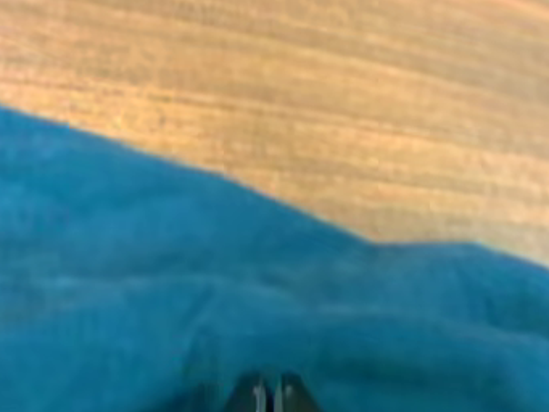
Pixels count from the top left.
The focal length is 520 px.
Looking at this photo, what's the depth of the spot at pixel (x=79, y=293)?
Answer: 14.3 cm
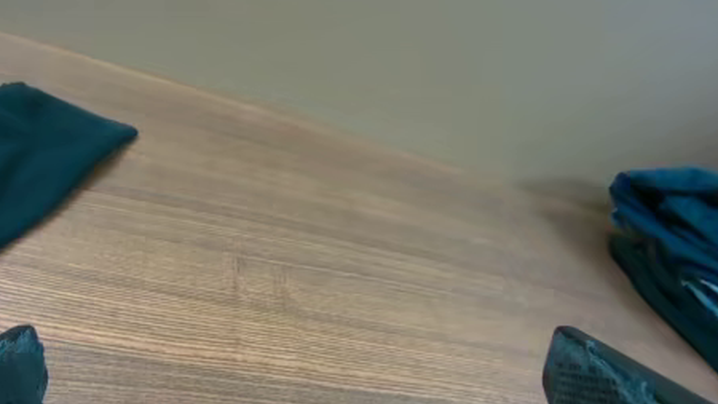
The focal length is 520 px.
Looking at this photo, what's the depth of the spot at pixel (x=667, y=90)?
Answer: 73.4 cm
